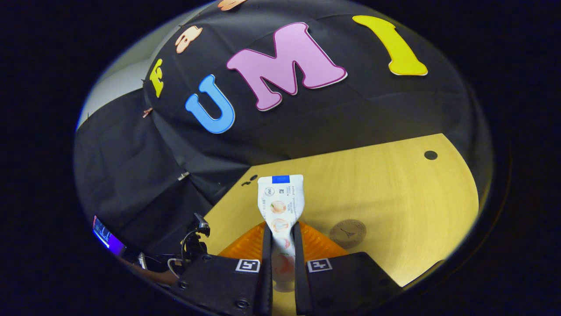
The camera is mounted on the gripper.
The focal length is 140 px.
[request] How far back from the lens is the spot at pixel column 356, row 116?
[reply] Its depth is about 41.9 centimeters.
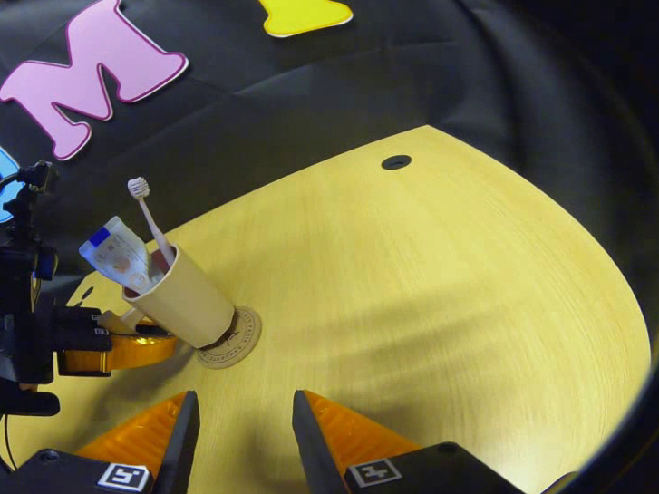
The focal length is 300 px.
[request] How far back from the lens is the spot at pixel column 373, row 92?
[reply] Its depth is about 48.3 centimeters.
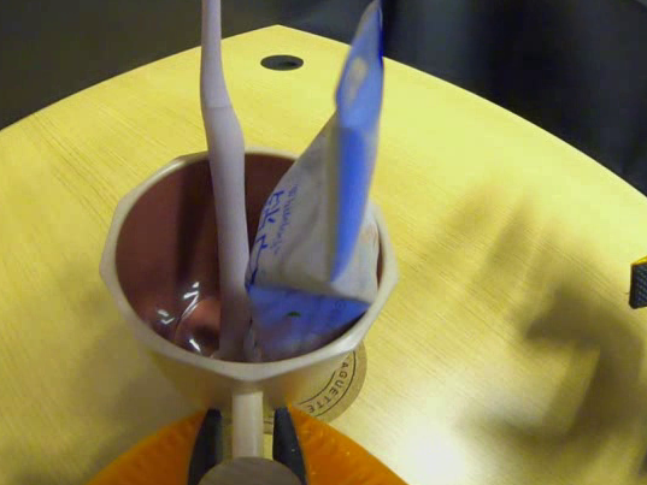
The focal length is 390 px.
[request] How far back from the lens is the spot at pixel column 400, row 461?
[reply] Its depth is about 18.0 centimeters.
